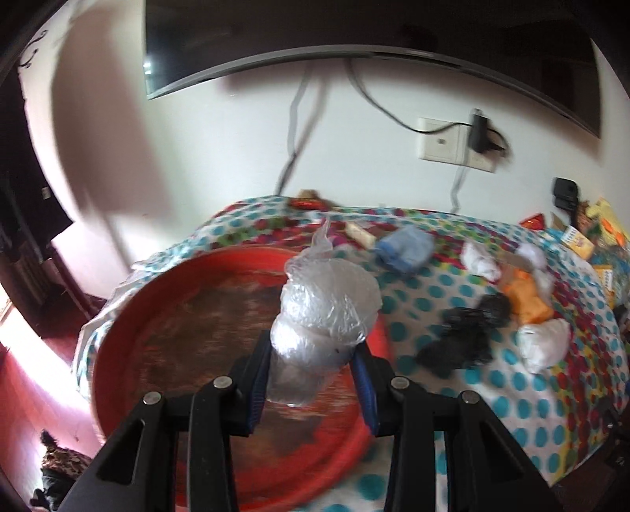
The additional distance from the camera to the surface at 313,216, beyond the surface at 329,451, is 12 inches.
Relative to the camera, the surface at 299,103 sits at a depth of 15 inches.
Of the surface at 267,444 and the surface at 328,377, the more distant from the viewpoint is the surface at 267,444.
The distance between the lens and the surface at 264,377 is 4 inches.
The surface at 374,262 lies at roughly 14 inches from the camera.
